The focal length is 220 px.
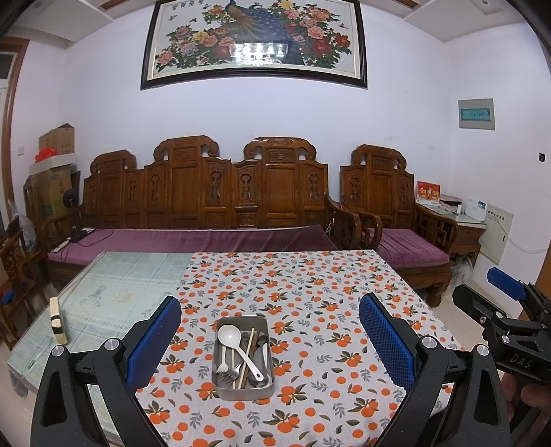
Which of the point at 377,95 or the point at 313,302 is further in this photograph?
the point at 377,95

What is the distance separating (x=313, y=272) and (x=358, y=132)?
1.271 m

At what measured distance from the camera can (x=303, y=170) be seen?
1579 mm

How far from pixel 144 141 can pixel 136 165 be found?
0.678ft

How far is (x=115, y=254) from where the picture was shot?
0.866m

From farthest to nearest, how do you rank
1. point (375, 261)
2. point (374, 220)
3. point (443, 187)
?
point (443, 187)
point (374, 220)
point (375, 261)

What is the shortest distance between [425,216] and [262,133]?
1411 millimetres

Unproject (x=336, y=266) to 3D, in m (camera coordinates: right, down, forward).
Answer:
(0.245, 0.171, 0.861)

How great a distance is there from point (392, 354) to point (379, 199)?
1.774m

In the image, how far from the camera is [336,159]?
5.293 ft

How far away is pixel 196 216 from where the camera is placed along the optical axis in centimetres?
154.2

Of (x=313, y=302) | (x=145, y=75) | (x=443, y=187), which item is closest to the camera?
(x=313, y=302)

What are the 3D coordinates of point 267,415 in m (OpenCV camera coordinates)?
(-0.013, 0.360, 0.301)

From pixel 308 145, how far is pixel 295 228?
24.22 inches

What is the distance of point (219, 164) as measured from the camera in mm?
1534

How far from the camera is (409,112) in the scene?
1506 millimetres

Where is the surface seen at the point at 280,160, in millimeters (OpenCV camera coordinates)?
(40, -454, 1562)

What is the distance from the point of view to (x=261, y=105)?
1.465 metres

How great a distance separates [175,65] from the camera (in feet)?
4.222

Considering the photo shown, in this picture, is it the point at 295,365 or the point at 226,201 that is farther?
the point at 226,201

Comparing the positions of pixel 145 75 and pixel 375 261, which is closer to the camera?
pixel 375 261

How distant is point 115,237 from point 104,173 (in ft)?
2.023

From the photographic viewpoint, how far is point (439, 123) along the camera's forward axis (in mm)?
1530
